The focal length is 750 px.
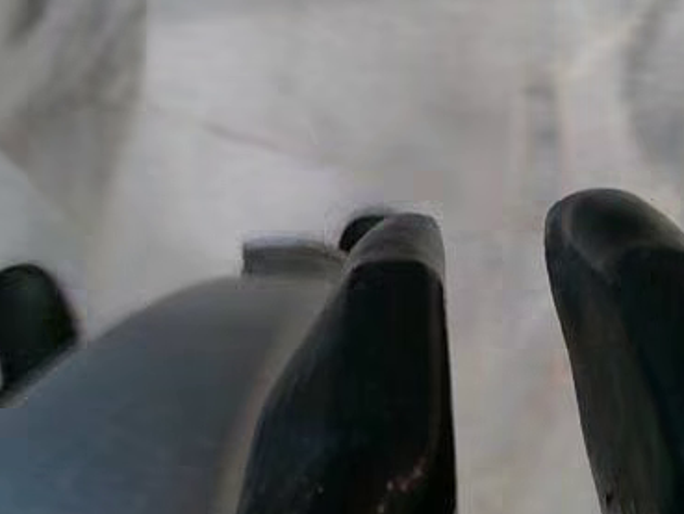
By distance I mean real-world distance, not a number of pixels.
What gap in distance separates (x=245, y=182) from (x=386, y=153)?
0.121 metres

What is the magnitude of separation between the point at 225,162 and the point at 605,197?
1.820 ft

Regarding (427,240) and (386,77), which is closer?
(427,240)

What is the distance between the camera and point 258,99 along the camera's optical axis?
61.7 cm

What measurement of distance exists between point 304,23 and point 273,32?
27mm

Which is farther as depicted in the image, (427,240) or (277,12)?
(277,12)

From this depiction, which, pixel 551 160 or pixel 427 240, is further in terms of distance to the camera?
pixel 551 160

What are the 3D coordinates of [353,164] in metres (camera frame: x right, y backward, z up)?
(0.009, -0.621, 0.079)

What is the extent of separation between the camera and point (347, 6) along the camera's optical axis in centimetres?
60.3

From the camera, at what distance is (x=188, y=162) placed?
62.7cm

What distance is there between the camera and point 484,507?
2.134ft

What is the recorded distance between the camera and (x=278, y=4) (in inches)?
23.83

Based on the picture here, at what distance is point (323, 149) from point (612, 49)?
0.257 meters

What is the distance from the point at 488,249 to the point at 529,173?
0.073m

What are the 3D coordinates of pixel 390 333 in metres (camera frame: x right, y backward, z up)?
(0.004, -0.068, -0.007)

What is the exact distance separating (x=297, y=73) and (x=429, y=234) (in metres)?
0.539

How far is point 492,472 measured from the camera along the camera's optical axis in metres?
0.649

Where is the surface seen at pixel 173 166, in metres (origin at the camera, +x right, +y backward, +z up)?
(-0.141, -0.628, 0.077)

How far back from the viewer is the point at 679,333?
6.3cm

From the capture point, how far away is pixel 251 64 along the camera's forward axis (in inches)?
24.15

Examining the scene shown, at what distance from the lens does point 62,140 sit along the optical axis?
629mm
